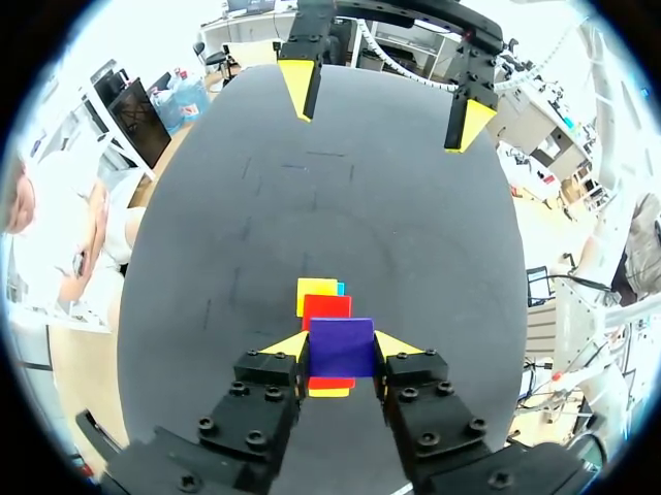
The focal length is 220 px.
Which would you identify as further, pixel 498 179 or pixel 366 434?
pixel 498 179

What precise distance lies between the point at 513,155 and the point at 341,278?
197.0cm

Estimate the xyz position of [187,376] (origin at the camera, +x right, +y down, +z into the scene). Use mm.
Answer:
(-198, 162, 194)

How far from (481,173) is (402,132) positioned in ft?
0.591

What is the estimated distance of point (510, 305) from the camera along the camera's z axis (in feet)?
0.882

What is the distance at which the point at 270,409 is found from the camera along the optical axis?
0.050m

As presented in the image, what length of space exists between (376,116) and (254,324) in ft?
1.354

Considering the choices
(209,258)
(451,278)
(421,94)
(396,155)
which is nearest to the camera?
(209,258)

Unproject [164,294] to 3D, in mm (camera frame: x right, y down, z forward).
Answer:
(-242, 58, 223)

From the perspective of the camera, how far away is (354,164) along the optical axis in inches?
12.38

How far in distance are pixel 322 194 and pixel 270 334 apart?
0.194 metres

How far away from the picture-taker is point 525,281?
0.939 ft

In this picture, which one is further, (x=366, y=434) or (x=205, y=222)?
(x=205, y=222)

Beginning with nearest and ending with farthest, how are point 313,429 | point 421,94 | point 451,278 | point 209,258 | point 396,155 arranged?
point 313,429, point 209,258, point 451,278, point 396,155, point 421,94

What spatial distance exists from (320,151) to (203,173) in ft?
0.642

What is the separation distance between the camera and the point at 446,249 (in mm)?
286

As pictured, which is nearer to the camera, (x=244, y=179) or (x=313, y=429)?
(x=313, y=429)

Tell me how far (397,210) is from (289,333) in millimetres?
215

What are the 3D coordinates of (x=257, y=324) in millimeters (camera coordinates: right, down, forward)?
(-96, 84, 231)

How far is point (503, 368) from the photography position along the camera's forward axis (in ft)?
0.769

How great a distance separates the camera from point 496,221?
0.316 m

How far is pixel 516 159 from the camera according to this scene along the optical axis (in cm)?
125.2

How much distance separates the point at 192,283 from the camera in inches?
9.24
